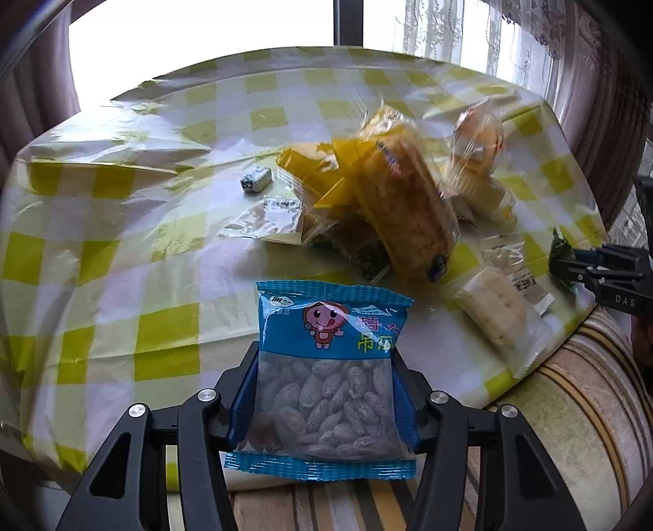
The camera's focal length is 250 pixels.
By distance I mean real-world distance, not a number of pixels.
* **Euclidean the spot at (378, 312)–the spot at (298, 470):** 7.6 centimeters
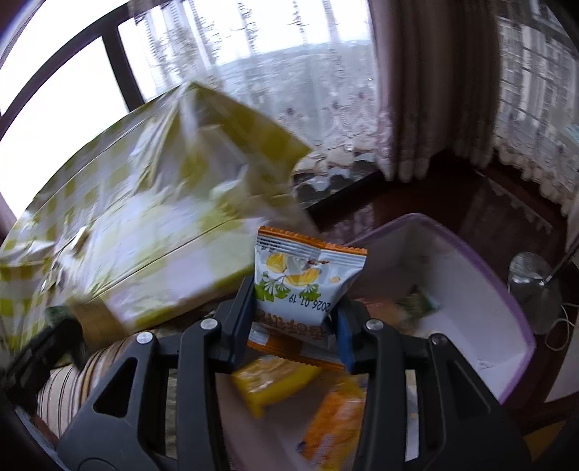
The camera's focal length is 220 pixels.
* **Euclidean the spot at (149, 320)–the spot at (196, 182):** 20.2 centimeters
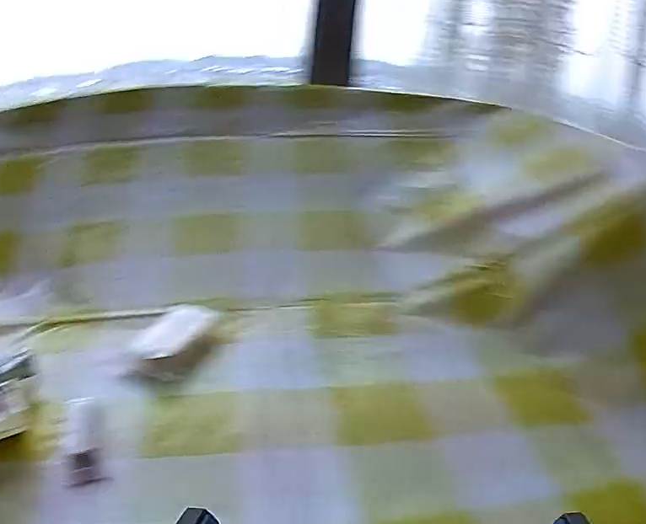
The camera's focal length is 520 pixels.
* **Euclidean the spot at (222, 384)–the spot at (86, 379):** 9.6 centimeters
